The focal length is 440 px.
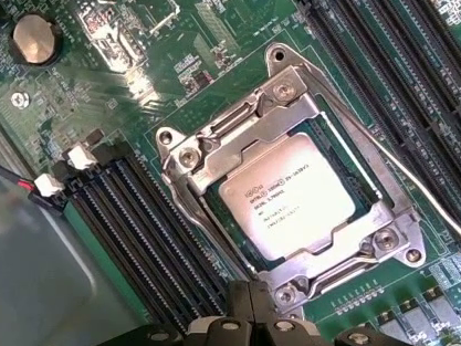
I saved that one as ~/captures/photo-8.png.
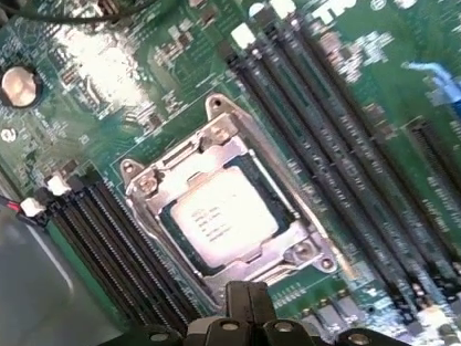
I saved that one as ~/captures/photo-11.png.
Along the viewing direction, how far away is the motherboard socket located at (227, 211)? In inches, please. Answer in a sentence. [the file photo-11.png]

From the look of it, the motherboard socket located at (227, 211) is 8.3 in from the camera.

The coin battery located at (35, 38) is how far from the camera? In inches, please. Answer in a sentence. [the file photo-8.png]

The image puts the coin battery located at (35, 38) at a depth of 7.1 in.

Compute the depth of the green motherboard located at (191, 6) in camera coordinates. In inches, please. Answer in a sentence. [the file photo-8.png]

The green motherboard located at (191, 6) is at a depth of 6.8 in.

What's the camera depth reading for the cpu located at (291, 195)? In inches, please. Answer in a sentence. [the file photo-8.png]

The distance from the camera to the cpu located at (291, 195) is 6.7 in.

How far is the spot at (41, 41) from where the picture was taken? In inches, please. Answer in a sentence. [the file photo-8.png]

From where the picture was taken, the spot at (41, 41) is about 7.1 in away.

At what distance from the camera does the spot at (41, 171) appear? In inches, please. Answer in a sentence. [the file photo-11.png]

The range from the camera to the spot at (41, 171) is 9.2 in.

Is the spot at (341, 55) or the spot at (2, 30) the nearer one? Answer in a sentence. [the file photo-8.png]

Comparing the spot at (341, 55) and the spot at (2, 30), the smaller distance from the camera belongs to the spot at (341, 55).

